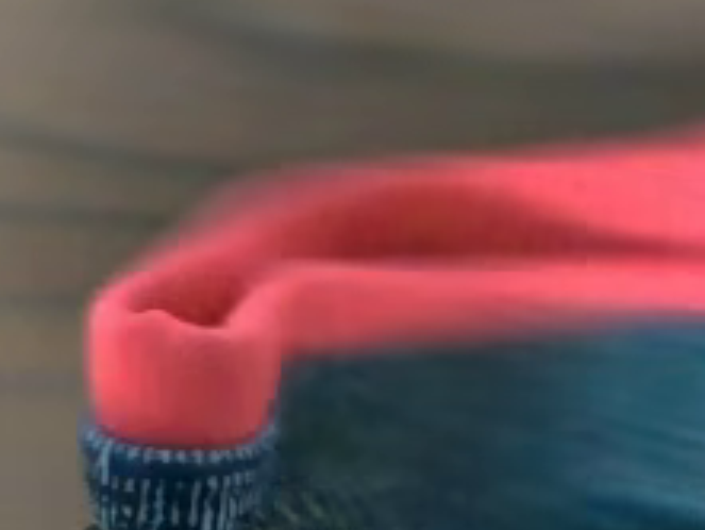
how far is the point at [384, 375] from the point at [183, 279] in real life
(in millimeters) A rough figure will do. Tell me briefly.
45mm or so.
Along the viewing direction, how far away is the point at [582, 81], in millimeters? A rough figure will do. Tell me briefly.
That's 244mm.
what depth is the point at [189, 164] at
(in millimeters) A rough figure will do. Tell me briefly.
219mm from the camera.
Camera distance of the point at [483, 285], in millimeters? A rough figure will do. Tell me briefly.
It's 218mm away.
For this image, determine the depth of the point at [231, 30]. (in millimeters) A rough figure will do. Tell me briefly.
About 229mm.
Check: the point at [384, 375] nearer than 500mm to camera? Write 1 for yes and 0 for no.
1
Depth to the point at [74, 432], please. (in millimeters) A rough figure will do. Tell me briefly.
I'd say 201mm.
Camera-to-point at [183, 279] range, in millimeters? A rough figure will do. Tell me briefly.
About 207mm.
